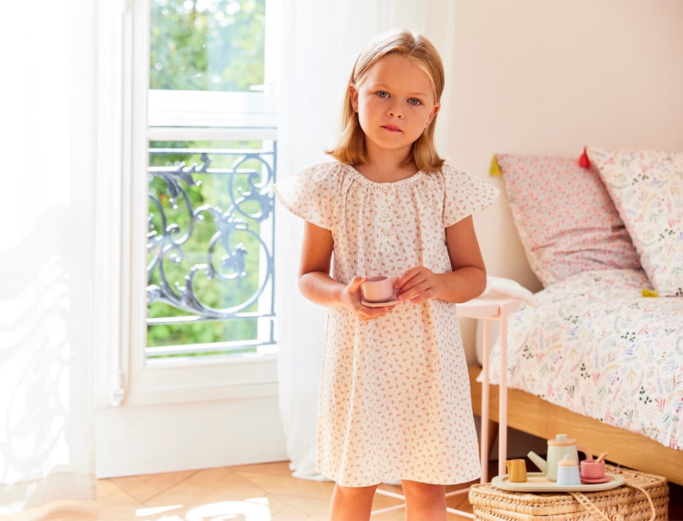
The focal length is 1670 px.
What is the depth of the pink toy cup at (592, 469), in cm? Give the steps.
Opposite edges: (580, 469), (605, 469)
Actual size ≈ 4.8 cm
Apparent size = 605 - 580 = 25 px
Distance = focal length * actual size / apparent size = 1670 * 4.8 / 25 = 320.6 cm
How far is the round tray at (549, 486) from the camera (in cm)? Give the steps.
Opposite edges: (490, 483), (625, 482)
Actual size ≈ 25.9 cm
Apparent size = sqrt((625 - 490)^2 + (483 - 482)^2) = 135 px
Distance = focal length * actual size / apparent size = 1670 * 25.9 / 135 = 320.4 cm
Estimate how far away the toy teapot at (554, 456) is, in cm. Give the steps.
Opposite edges: (541, 472), (583, 445)
Actual size ≈ 9.7 cm
Apparent size = sqrt((583 - 541)^2 + (472 - 445)^2) = 50 px
Distance = focal length * actual size / apparent size = 1670 * 9.7 / 50 = 324.0 cm
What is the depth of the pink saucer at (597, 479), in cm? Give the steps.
Opposite edges: (581, 481), (611, 477)
Actual size ≈ 5.9 cm
Apparent size = sqrt((611 - 581)^2 + (481 - 477)^2) = 30 px
Distance = focal length * actual size / apparent size = 1670 * 5.9 / 30 = 328.4 cm
